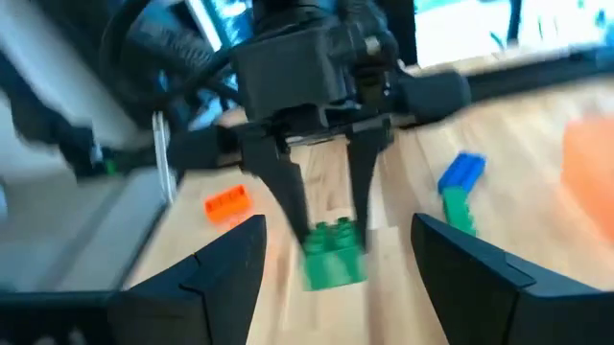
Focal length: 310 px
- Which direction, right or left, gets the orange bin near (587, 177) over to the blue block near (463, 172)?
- Left
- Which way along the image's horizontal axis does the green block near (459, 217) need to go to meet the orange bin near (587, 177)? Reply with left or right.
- Right
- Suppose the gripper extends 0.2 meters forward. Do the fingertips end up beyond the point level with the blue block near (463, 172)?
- No
